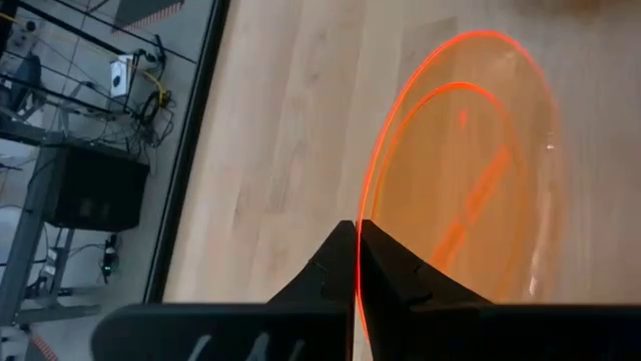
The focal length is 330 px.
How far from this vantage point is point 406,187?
0.261 meters

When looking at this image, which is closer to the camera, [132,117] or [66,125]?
[132,117]

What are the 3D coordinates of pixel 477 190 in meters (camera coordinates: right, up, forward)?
(0.109, -0.004, 0.230)

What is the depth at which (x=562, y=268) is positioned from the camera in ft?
0.631

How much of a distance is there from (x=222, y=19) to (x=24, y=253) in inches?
102.15

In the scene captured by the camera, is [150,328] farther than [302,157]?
No

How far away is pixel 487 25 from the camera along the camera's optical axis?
0.250m

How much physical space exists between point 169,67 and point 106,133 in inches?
34.64

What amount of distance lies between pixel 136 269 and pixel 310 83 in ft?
7.581

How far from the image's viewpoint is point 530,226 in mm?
206

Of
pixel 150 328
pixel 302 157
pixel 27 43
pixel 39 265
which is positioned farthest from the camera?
pixel 27 43

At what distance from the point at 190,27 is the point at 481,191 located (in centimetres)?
274.9

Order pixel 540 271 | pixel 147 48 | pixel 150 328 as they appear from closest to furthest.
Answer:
pixel 150 328 < pixel 540 271 < pixel 147 48

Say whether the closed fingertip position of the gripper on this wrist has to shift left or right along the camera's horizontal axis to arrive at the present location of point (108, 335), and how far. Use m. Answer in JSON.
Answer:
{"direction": "left", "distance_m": 0.034}

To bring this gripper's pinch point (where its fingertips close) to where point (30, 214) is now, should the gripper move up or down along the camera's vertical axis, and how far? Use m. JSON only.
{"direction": "down", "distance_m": 0.176}

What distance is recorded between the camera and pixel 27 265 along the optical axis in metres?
2.182

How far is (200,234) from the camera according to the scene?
16.05 inches

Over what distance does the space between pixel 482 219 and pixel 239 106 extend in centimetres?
31.6

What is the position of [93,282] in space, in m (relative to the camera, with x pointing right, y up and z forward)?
(-1.749, -0.747, 2.443)

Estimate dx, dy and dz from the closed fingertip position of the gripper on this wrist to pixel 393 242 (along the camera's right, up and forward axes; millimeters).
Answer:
(9, 3, -22)

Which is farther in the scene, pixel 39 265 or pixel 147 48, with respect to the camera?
pixel 147 48

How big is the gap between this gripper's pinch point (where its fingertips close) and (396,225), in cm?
15.8

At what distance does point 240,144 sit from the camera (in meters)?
0.398

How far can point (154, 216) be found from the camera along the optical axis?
2.173m

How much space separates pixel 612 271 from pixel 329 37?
310mm

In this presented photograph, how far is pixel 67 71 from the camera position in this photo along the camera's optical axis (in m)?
3.539

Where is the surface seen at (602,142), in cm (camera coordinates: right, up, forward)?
(16.8, 2.5, 19.3)
